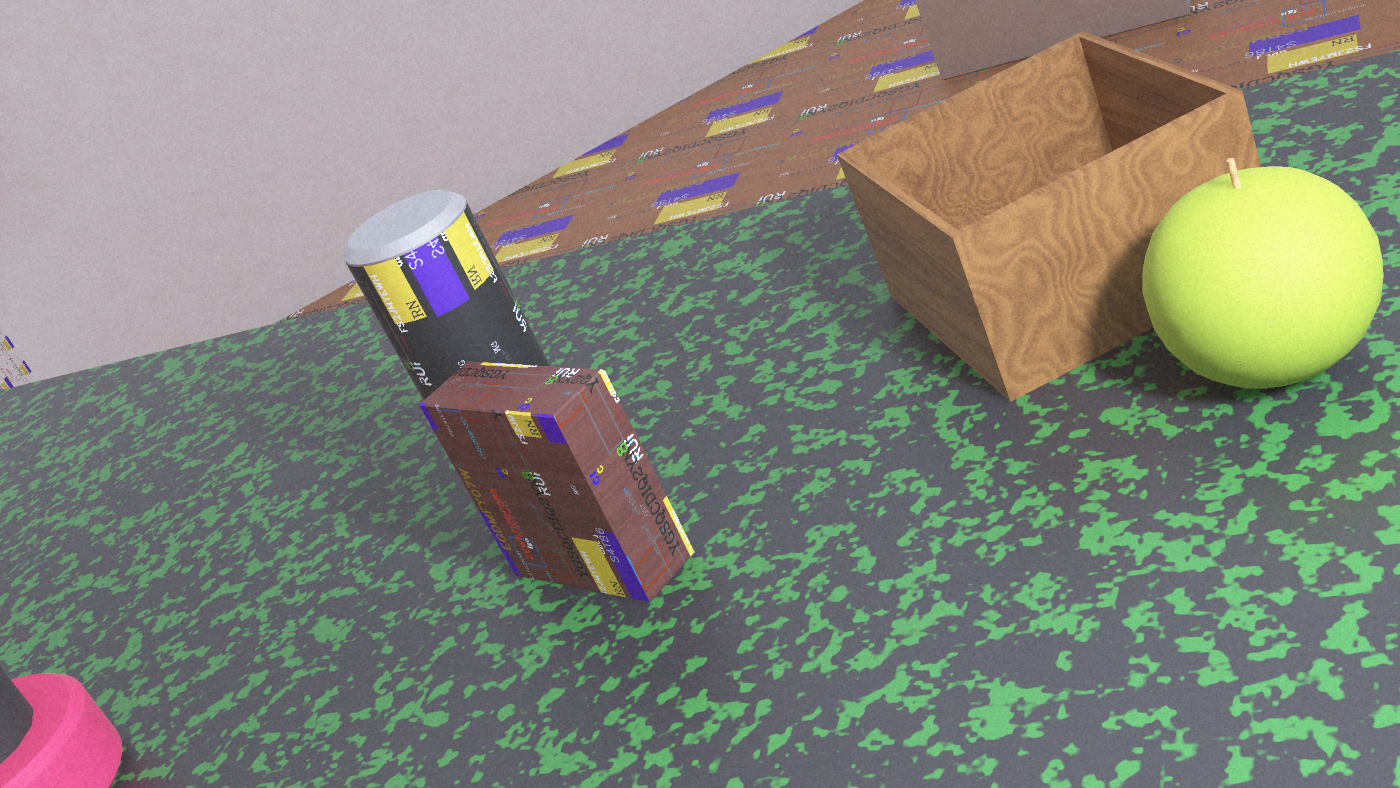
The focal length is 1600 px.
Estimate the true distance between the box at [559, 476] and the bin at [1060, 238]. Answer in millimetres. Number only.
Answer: 201
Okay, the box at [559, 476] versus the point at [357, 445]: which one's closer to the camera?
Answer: box at [559, 476]
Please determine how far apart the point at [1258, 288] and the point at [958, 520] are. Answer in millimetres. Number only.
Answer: 126
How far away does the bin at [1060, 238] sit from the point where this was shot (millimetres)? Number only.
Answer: 583
